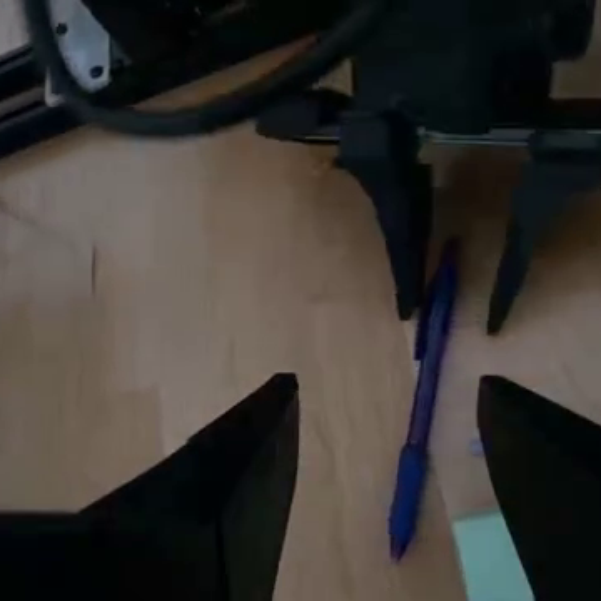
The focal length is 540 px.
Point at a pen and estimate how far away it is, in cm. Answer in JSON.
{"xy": [434, 319], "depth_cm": 25.1}
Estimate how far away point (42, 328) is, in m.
0.326
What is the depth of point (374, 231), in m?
0.281
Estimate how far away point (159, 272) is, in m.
0.313
